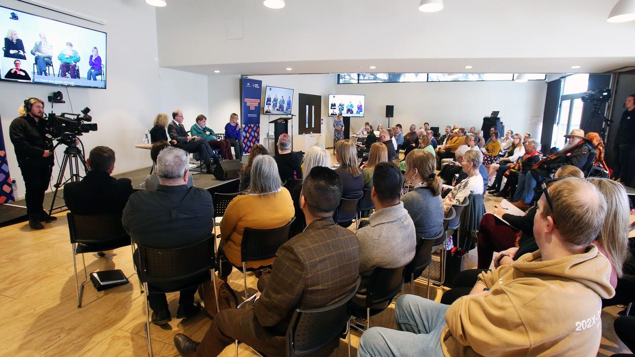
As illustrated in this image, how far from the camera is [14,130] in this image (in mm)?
4062

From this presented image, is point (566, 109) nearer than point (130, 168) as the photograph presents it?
No

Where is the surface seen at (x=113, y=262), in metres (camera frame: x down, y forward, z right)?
(0.87, 3.43, -2.13)

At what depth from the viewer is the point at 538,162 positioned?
5.66m

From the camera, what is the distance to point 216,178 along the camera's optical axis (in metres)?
6.36

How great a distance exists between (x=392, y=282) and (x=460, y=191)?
71.8 inches

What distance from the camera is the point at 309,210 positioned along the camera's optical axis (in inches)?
61.9

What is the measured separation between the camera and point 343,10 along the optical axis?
22.3ft

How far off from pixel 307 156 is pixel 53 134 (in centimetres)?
335

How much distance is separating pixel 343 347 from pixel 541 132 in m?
14.2

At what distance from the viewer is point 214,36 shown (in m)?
7.38

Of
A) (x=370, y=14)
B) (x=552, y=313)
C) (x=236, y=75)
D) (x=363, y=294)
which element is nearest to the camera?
(x=552, y=313)

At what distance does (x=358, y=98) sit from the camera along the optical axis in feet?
51.3

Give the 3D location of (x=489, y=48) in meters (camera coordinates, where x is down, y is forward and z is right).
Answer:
(-2.54, 6.44, 3.38)

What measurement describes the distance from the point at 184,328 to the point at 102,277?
3.87 feet

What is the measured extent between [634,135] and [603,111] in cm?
158

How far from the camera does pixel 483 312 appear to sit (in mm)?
1150

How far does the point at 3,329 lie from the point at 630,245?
14.1 feet

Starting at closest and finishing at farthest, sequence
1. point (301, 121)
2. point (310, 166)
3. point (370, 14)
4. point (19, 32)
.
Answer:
point (310, 166) < point (19, 32) < point (370, 14) < point (301, 121)

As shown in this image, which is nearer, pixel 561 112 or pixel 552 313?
pixel 552 313

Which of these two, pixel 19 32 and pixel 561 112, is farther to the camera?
pixel 561 112

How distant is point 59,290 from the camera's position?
2857 mm

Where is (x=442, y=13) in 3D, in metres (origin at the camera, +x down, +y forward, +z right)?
(-3.26, 6.48, 2.47)
